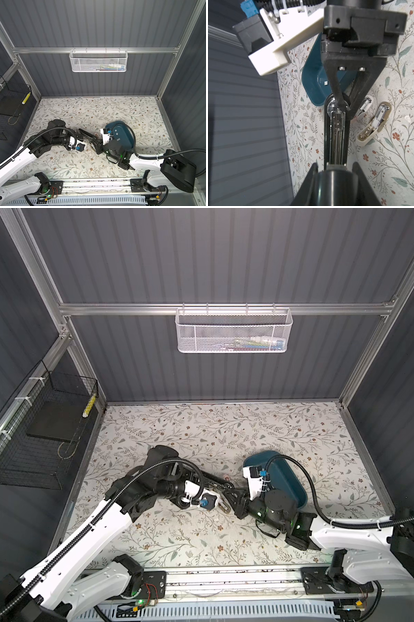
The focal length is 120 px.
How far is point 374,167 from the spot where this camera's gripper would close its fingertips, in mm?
237

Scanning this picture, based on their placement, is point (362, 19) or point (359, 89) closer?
point (362, 19)

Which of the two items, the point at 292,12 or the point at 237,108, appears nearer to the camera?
the point at 292,12

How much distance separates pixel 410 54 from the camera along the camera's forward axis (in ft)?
0.670

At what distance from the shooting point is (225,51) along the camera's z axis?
0.717m

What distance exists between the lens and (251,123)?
64.2 centimetres

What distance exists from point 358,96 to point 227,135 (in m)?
0.615

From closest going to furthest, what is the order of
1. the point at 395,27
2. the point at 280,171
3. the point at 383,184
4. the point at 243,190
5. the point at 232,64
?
the point at 395,27, the point at 383,184, the point at 243,190, the point at 280,171, the point at 232,64

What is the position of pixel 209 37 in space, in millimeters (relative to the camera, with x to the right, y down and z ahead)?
(-494, -310, 702)

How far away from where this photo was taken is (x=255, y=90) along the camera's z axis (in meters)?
0.716

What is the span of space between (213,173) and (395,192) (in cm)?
60.9

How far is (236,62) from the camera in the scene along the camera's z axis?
725 millimetres

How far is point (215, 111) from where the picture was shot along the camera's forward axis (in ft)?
1.935

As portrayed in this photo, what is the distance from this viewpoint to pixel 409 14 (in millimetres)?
209

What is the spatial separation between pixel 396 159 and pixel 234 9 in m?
0.852

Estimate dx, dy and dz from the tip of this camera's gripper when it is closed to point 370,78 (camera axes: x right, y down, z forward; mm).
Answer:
(46, -76, 24)

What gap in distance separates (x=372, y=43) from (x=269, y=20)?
9.7 cm

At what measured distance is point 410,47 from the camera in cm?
20.5

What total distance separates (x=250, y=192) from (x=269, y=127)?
26.6cm

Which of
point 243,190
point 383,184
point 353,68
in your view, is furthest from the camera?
point 243,190

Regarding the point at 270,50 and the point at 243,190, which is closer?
the point at 270,50

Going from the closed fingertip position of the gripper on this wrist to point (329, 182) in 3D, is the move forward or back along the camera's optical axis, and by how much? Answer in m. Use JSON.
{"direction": "back", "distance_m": 0.024}

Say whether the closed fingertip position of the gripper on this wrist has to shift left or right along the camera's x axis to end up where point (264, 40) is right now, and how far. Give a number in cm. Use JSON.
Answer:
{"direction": "left", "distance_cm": 6.0}

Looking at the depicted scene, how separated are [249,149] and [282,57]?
579mm

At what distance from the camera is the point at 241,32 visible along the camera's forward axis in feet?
0.390

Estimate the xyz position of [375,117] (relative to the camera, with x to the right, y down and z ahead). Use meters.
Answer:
(0.150, 0.032, 0.246)

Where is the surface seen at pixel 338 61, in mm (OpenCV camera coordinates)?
(27, -38, 108)
